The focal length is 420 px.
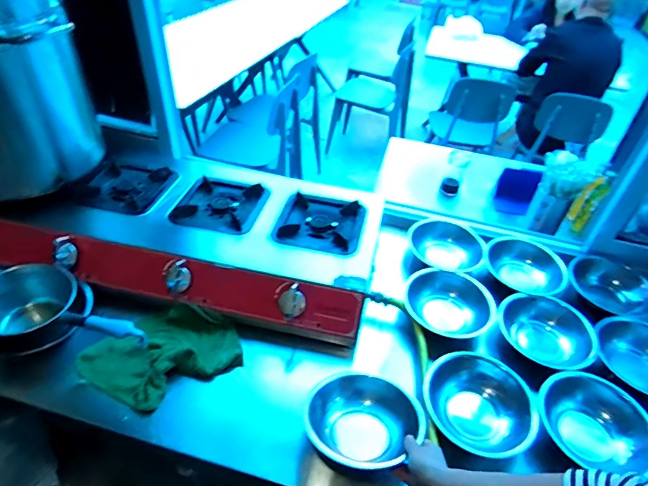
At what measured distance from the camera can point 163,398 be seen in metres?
0.71

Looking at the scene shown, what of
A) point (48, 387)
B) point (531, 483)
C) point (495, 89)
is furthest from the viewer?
point (495, 89)

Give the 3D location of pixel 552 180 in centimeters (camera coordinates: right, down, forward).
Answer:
(58.3, -16.0, 105.7)

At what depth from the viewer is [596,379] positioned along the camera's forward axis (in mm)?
731

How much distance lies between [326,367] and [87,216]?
601 mm

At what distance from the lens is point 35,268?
773 mm

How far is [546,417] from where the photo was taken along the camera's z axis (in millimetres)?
712

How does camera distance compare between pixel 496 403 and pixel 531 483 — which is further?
pixel 496 403

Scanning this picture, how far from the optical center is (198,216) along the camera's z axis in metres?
0.91

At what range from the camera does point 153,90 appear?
1.09 metres

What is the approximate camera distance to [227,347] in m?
0.78

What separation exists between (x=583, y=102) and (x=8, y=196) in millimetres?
2143

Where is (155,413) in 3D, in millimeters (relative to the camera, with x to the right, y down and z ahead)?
(-272, 276, 692)

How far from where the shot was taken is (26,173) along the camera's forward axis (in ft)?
2.79

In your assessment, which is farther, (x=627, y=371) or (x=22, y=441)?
(x=22, y=441)

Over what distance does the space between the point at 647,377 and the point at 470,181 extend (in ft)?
2.46

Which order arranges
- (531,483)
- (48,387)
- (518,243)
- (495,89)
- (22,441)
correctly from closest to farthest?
(531,483) < (48,387) < (518,243) < (22,441) < (495,89)

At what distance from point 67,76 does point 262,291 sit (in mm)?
591

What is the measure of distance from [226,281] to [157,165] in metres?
0.52

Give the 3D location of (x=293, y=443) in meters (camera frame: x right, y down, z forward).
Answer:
(-0.051, 0.343, 0.721)

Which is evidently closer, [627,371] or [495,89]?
[627,371]

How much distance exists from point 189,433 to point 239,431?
84mm

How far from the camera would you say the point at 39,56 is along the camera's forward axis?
82.0 cm
